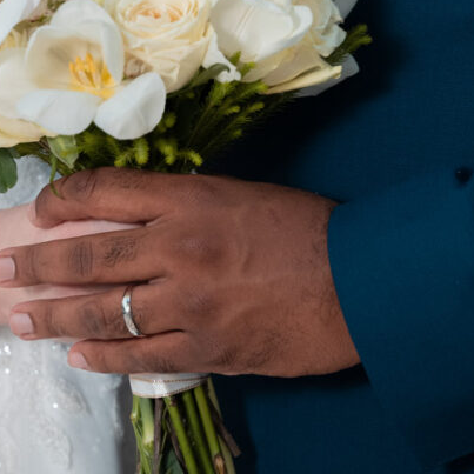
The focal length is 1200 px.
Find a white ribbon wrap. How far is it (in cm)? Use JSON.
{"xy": [164, 384], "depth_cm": 54.6}
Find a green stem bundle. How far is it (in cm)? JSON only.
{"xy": [182, 452], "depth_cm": 55.5}
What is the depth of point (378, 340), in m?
0.494
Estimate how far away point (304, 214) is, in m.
0.518
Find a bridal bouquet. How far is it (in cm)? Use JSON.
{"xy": [114, 69], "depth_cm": 46.6}
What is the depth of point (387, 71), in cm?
55.8
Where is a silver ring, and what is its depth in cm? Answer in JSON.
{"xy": [128, 312], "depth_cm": 51.9}
